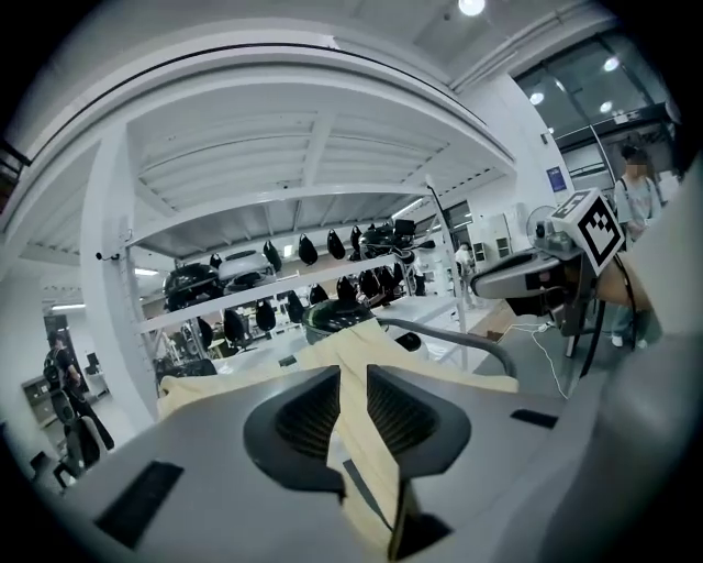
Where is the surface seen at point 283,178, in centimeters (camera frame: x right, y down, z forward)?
(-90.9, -145.3, 197.0)

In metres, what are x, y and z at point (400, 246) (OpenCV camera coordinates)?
(0.306, -0.232, 0.984)

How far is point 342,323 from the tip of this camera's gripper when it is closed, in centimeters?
76.0

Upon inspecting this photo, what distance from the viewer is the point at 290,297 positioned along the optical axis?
1288 millimetres

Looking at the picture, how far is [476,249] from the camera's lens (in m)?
3.153

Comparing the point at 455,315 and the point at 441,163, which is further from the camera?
the point at 455,315

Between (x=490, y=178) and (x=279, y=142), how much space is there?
160.82 inches

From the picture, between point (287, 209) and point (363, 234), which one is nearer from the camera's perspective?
point (287, 209)

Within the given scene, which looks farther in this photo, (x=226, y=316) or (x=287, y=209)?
(x=226, y=316)

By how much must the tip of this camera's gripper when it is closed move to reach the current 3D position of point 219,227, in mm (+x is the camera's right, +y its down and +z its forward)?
(-752, -380, 664)

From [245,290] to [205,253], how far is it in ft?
2.649

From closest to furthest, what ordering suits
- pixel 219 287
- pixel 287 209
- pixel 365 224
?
1. pixel 219 287
2. pixel 287 209
3. pixel 365 224

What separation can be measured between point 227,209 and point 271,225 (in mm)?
468

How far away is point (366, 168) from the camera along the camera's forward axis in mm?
2265

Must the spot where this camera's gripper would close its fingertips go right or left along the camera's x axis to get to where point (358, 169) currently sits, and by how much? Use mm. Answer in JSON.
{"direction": "right", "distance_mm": 118}

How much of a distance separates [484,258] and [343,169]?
10.902ft

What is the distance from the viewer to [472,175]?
2835 millimetres

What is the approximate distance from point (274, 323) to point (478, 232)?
4143 millimetres

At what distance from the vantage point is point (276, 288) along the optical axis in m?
0.685

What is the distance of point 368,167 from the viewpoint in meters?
2.240

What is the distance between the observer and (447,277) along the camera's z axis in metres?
4.453

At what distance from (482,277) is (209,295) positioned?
1.008 meters

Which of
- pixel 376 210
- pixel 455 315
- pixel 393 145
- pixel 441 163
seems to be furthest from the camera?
pixel 455 315

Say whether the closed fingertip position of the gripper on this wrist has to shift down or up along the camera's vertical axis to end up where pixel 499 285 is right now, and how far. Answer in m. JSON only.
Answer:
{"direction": "up", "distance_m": 0.053}

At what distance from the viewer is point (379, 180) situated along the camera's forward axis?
2685 mm

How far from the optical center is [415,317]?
1028mm

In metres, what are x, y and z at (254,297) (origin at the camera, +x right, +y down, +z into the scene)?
(-0.409, 0.055, 0.652)
